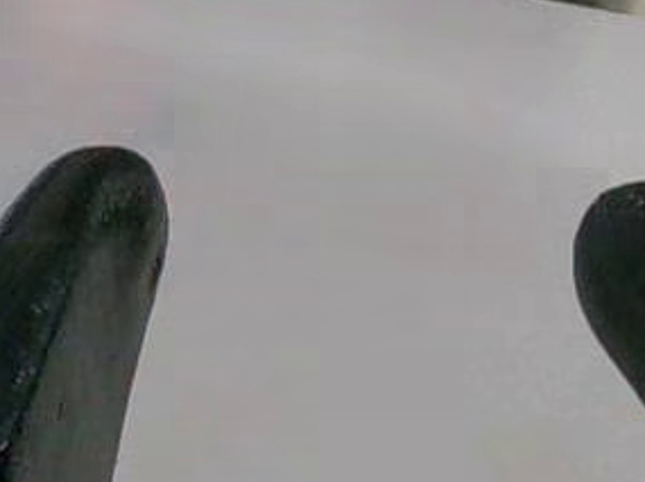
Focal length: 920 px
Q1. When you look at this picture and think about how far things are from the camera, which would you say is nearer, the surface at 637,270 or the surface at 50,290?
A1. The surface at 50,290

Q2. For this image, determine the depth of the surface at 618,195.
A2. 9.9 cm

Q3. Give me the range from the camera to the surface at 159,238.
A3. 10.5 cm

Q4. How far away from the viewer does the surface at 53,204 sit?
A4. 8.4 cm

